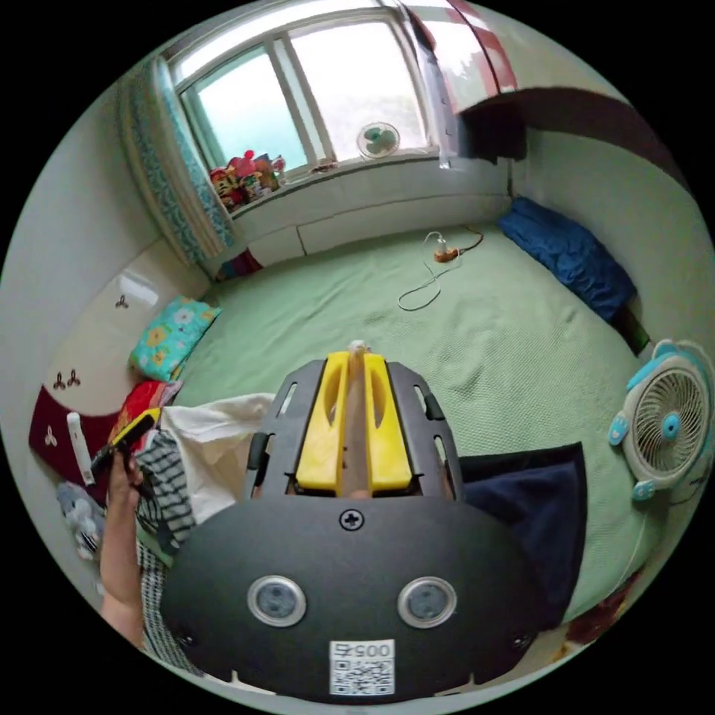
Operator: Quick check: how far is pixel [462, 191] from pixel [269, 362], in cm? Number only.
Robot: 149.6
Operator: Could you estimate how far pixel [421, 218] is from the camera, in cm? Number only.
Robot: 115.1
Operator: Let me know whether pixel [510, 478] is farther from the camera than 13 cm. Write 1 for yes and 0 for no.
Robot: 1
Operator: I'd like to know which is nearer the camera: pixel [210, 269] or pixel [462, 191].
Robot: pixel [462, 191]
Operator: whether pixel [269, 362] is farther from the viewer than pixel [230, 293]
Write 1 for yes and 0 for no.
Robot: 0
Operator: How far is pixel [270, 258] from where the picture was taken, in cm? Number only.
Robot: 142.1
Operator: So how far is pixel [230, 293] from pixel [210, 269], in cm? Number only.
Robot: 44.9
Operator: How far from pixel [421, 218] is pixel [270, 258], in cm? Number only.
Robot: 114.5
